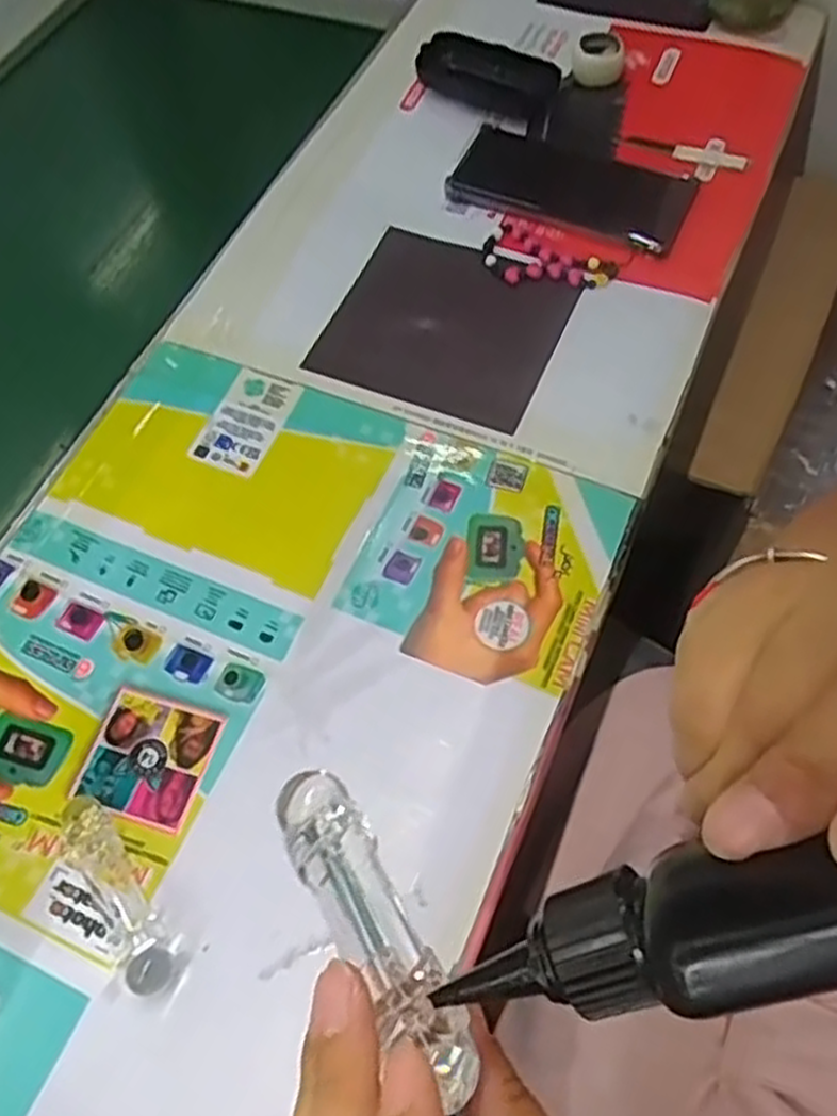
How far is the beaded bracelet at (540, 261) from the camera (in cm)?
56.9
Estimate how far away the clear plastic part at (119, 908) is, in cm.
38.6
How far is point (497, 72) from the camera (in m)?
0.638
